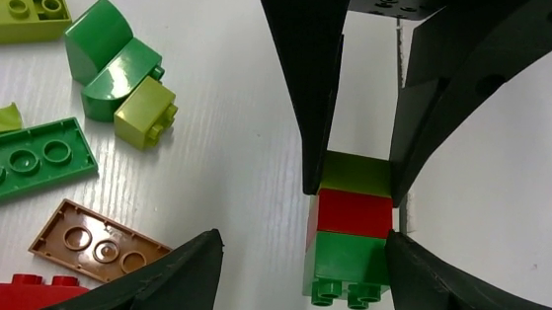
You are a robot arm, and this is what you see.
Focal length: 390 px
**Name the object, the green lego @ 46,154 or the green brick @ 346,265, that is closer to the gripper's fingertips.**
green brick

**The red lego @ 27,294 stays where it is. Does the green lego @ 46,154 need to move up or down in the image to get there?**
down

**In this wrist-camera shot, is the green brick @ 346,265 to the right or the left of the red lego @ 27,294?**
right

